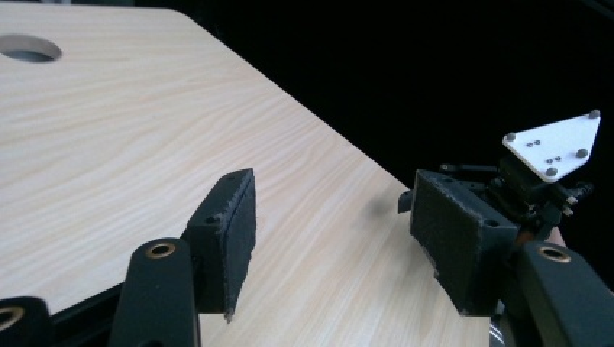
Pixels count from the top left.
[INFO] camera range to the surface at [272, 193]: 31 cm
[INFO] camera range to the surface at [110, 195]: 23 cm
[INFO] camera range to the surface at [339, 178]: 37 cm
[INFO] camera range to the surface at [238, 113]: 38 cm
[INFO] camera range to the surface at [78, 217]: 21 cm
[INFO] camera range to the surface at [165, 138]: 30 cm
